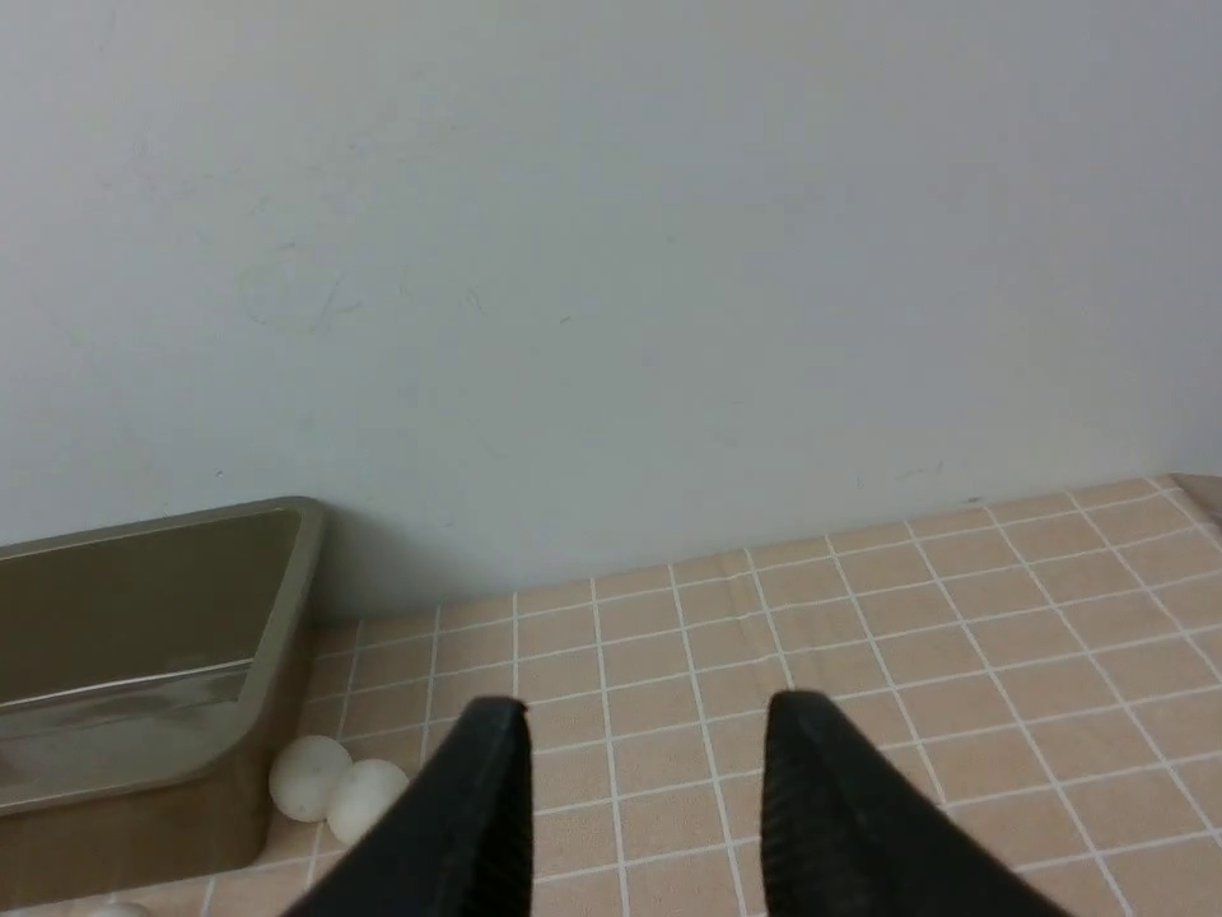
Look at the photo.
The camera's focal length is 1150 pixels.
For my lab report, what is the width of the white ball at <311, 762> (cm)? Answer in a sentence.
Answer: The white ball at <311, 762> is approximately 3.1 centimetres in width.
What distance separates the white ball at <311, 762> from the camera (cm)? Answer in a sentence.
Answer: Along the camera's viewing axis, the white ball at <311, 762> is 53.8 centimetres out.
